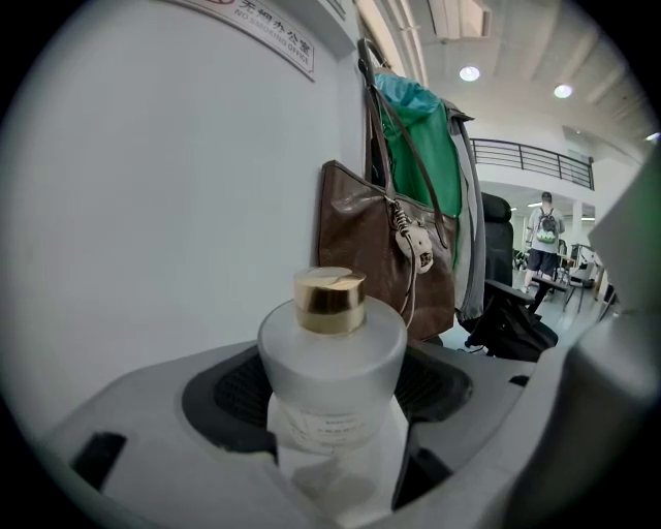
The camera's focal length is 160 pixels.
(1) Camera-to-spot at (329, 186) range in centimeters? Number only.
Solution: 20
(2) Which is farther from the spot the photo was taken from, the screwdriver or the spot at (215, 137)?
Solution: not visible
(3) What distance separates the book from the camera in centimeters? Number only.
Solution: no book visible
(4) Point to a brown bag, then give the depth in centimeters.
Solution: (372, 248), 21cm
